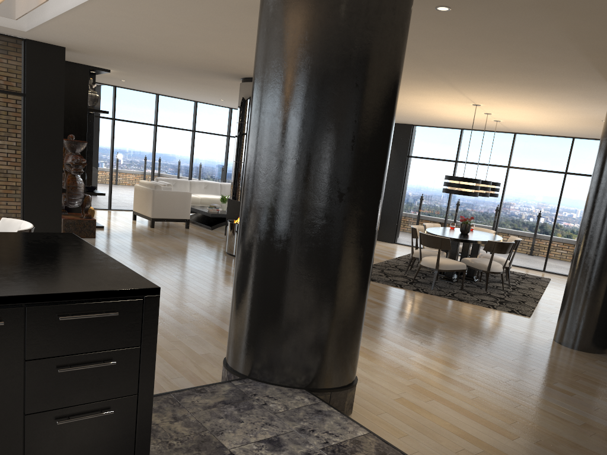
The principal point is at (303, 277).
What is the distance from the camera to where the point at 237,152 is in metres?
8.13

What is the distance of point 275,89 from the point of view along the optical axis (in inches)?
118

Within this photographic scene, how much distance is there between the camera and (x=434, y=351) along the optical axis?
5.00 metres

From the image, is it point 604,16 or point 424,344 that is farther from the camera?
point 424,344

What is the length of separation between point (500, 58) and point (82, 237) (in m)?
6.57

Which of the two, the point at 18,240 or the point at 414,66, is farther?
the point at 414,66

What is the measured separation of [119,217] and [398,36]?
9335mm

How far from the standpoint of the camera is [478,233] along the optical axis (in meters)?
9.24

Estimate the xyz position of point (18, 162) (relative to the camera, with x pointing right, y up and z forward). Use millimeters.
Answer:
(-3939, 1591, 7236)

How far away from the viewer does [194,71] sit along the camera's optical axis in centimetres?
795

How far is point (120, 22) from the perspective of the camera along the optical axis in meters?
5.21

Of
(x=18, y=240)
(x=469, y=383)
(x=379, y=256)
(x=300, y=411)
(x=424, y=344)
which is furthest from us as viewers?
(x=379, y=256)

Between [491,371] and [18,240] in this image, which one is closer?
[18,240]

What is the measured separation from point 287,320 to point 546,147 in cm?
939

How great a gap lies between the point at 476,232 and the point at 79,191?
265 inches

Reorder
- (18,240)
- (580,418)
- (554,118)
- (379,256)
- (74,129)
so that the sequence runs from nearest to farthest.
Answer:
(18,240) < (580,418) < (554,118) < (74,129) < (379,256)

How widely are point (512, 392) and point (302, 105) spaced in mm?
2859

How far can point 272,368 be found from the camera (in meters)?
3.27

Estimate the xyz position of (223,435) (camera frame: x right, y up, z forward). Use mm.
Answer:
(-403, -793, 2624)

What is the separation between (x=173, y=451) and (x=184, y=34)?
4514 mm

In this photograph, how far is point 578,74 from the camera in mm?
5021

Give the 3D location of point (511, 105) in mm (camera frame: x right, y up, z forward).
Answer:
(2941, 2427, 7386)

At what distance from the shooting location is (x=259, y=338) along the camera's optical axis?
10.7ft
